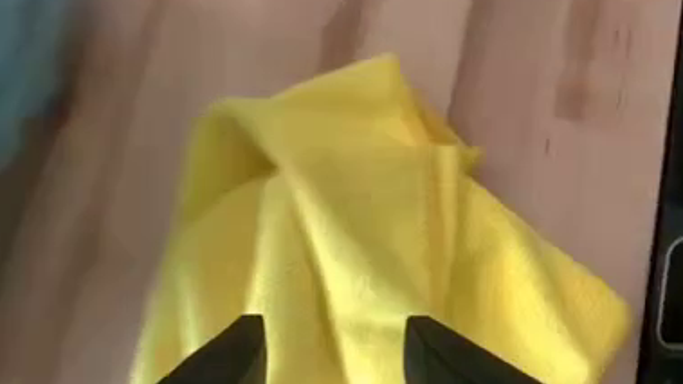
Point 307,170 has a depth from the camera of 0.190 m.
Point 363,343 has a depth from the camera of 0.189 m.
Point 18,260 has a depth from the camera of 0.207 m.
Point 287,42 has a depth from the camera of 0.249 m.
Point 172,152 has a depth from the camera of 0.228 m.
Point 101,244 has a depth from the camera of 0.214 m.
